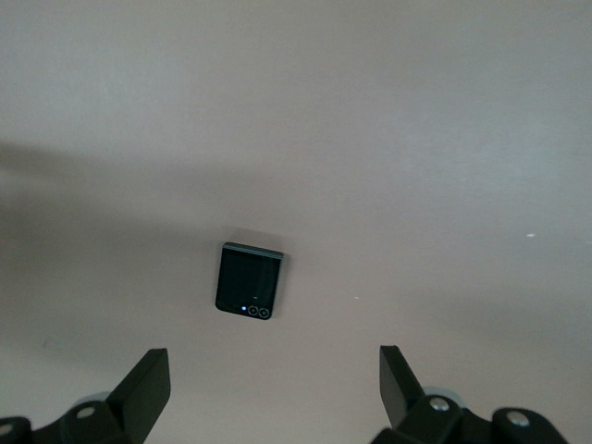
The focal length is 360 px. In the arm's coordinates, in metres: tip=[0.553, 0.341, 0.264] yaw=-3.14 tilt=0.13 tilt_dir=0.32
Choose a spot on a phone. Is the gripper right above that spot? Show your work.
Phone: pixel (248, 280)
Where the gripper would land: (314, 239)
Error right in the image: about -0.077 m
Error up in the image: about -0.048 m
Image right, in the arm's axes = (cos(yaw), sin(yaw)) = (cos(-3.14), sin(-3.14)) = (-1.000, -0.002)
Image up, in the arm's axes = (-sin(yaw), cos(yaw)) = (0.002, -1.000)
Move = error right * image right + error up * image up = -0.077 * (-1.000, -0.002) + (-0.048) * (0.002, -1.000) = (0.077, 0.048) m
Target = tip + move = (0.553, 0.341) + (0.077, 0.048) = (0.630, 0.389) m
Distance to move = sqrt(0.077^2 + 0.048^2) = 0.091 m
Lined up (within 0.02 m)? 0.091 >= 0.02, so no
